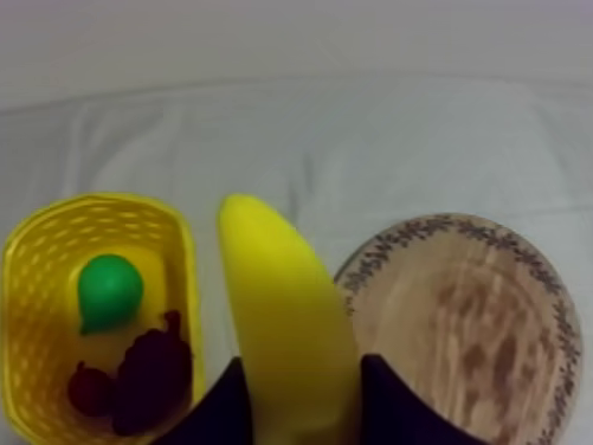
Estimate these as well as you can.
**Question:** Which of the round wooden board at pixel (468,333) or the surface at (56,258) is the shorter distance from the camera?
Options: the surface at (56,258) | the round wooden board at pixel (468,333)
**Answer:** the surface at (56,258)

**Question:** Depth reading at the yellow lattice basket at pixel (15,321)?
Options: 35.4 centimetres | 16.3 centimetres | 77.0 centimetres
**Answer:** 35.4 centimetres

**Question:** So how far away from us is the surface at (165,285) in this picture?
Options: 21.2 centimetres | 46.2 centimetres | 9.7 centimetres
**Answer:** 46.2 centimetres

**Question:** Next, the distance between the surface at (361,149) and the yellow lattice basket at pixel (15,321).
Options: 432.4 centimetres | 43.7 centimetres | 93.9 centimetres | 201.5 centimetres
**Answer:** 43.7 centimetres

**Question:** What's the range from the camera to the surface at (520,185)?
Options: 56.7 centimetres | 24.1 centimetres | 37.0 centimetres | 15.7 centimetres
**Answer:** 56.7 centimetres

**Question:** Range to the surface at (403,244)?
Options: 28.9 centimetres | 93.1 centimetres | 16.1 centimetres | 51.8 centimetres
**Answer:** 51.8 centimetres

**Question:** Would you say the surface at (361,149) lies more than 140 centimetres from where the camera is?
Options: No | Yes
**Answer:** No

